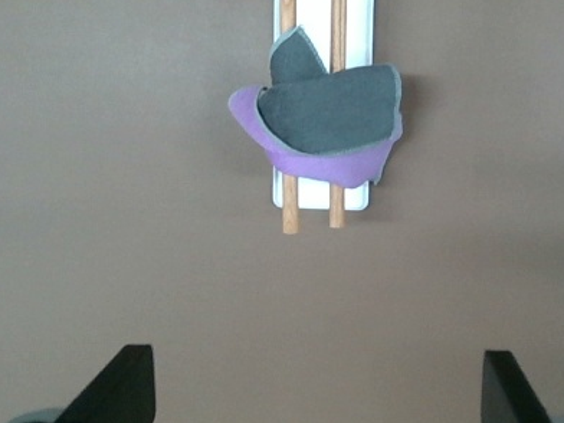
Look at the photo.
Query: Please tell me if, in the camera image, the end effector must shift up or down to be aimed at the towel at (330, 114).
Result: up
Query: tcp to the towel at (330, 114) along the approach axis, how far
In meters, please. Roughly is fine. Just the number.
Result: 0.33
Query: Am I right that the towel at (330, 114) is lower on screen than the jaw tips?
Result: no
